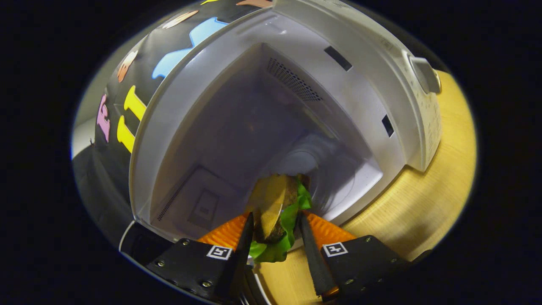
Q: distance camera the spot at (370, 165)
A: About 123mm from the camera.
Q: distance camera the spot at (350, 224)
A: About 133mm from the camera.
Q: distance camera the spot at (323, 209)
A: About 140mm from the camera.
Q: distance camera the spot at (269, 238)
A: About 97mm from the camera.
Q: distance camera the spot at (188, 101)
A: About 70mm from the camera.
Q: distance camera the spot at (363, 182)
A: About 121mm from the camera.
